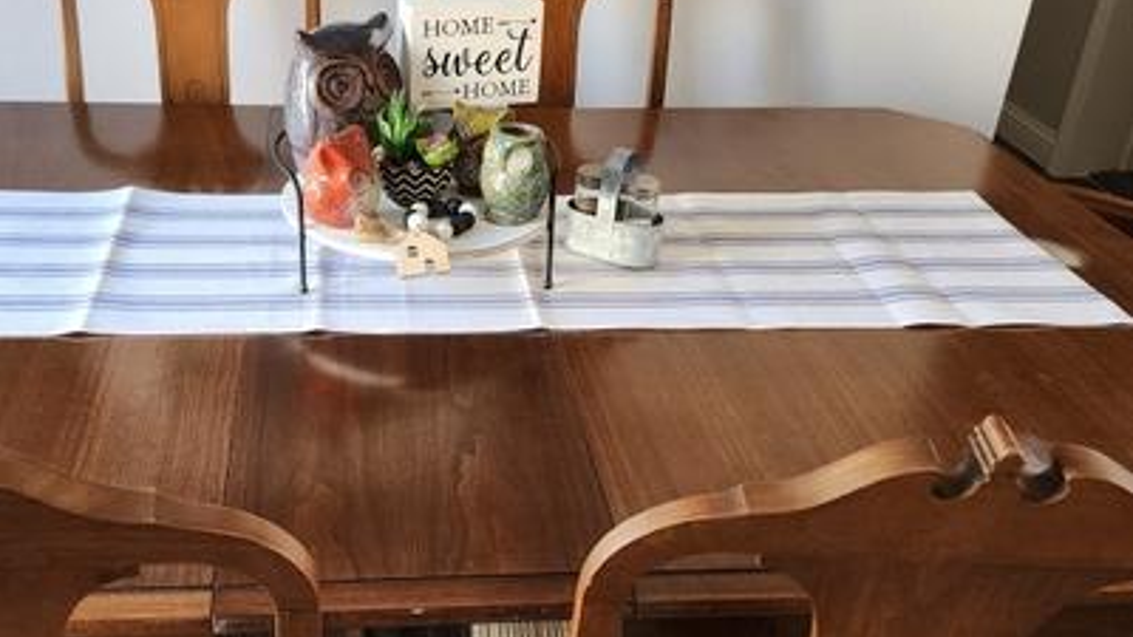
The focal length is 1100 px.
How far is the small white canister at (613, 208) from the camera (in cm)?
114.3
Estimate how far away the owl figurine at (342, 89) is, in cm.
111.5
